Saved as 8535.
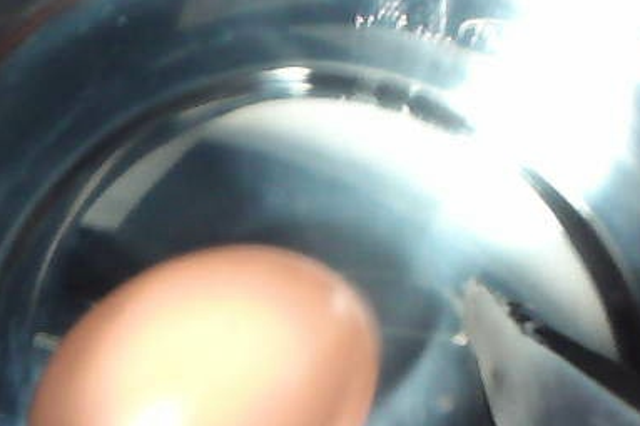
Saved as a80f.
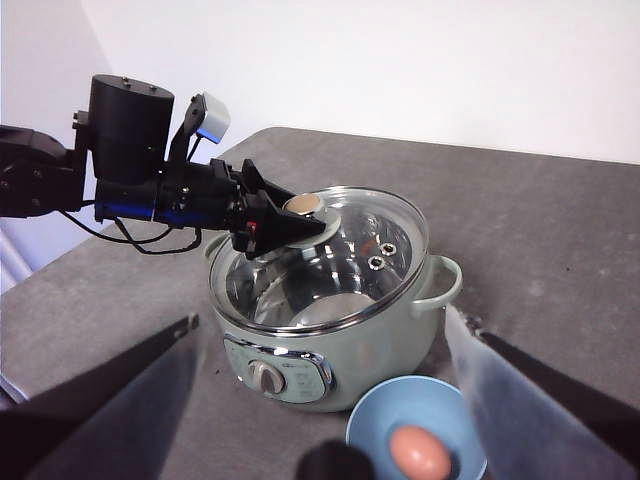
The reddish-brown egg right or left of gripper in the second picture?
right
